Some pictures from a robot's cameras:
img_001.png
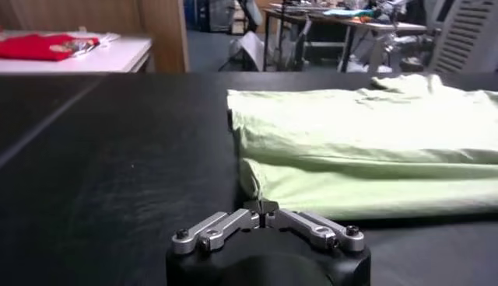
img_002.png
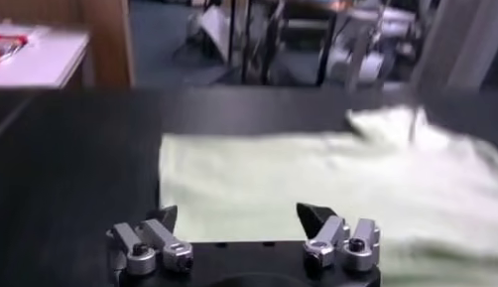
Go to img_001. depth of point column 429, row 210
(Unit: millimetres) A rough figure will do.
Approximately 238 mm.
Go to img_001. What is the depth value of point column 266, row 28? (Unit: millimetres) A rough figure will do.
It's 3050 mm away.
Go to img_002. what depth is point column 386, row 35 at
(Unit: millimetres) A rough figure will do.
That's 1824 mm.
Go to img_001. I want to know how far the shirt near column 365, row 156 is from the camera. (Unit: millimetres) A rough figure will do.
The depth is 291 mm.
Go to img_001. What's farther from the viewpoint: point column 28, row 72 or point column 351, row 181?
Point column 28, row 72 is farther.
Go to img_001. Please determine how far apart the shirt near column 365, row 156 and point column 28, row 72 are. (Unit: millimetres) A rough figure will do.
684 mm
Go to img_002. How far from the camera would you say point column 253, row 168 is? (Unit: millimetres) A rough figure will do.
About 469 mm from the camera.
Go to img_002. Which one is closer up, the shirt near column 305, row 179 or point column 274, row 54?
The shirt near column 305, row 179 is closest.
